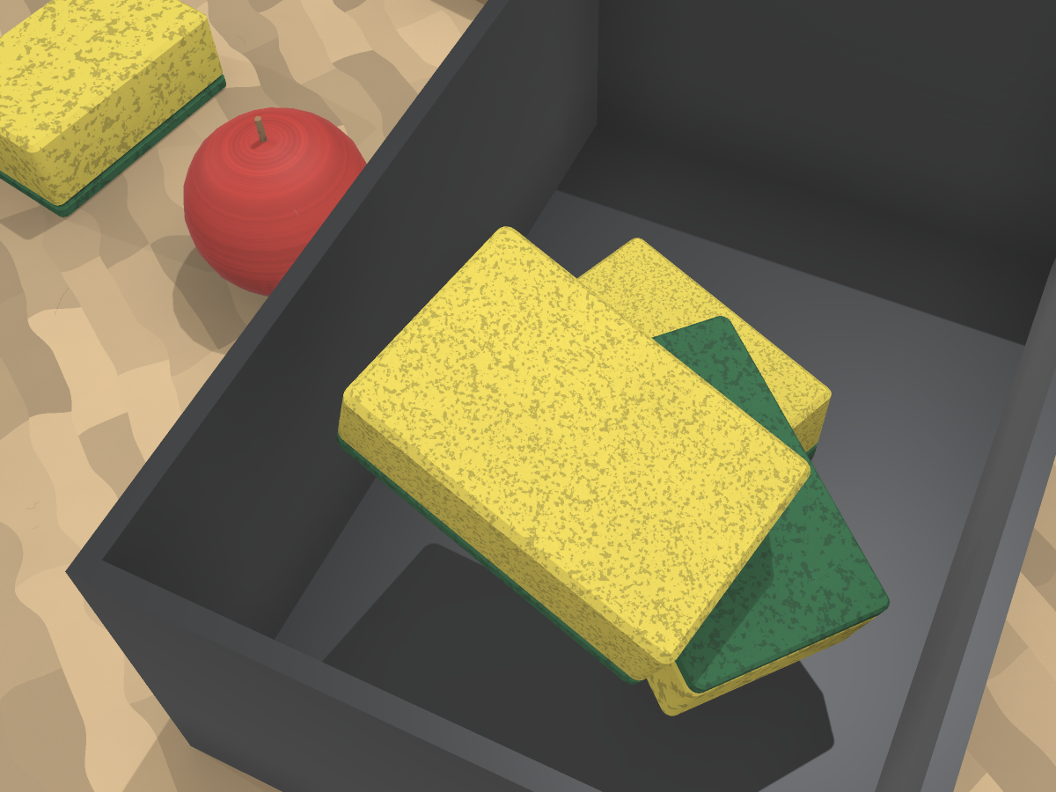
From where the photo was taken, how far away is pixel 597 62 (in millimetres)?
520

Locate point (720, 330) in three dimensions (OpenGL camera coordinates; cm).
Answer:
(5.8, 2.0, -39.6)

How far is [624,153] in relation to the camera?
538 mm

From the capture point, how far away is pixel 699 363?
0.39m

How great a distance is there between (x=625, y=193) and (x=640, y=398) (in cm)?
20.6

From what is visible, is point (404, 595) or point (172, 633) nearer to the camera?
point (172, 633)

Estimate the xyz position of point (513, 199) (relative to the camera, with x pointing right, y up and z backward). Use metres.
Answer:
(-0.005, 0.072, -0.485)

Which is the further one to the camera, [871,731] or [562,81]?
[562,81]

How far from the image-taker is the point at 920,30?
0.44m

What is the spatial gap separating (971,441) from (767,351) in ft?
0.27

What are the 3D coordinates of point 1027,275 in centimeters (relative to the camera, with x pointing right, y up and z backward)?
(18.8, 4.5, -49.6)

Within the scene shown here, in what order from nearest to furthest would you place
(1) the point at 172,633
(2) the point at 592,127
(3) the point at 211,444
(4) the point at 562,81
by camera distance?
(1) the point at 172,633 < (3) the point at 211,444 < (4) the point at 562,81 < (2) the point at 592,127

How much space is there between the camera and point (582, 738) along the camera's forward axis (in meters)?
0.40

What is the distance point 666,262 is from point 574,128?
93 millimetres

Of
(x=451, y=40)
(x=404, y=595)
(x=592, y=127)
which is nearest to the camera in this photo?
(x=404, y=595)

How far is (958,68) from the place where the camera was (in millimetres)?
447

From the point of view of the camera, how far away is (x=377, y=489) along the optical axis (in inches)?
17.82

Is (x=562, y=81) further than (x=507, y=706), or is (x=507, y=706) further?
(x=562, y=81)

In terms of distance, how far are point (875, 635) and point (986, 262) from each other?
0.539 ft

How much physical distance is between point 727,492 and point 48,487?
0.25 metres

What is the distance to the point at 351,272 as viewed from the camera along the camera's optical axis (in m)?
0.38

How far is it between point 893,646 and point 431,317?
189 mm

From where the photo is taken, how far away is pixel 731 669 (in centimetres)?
34.7
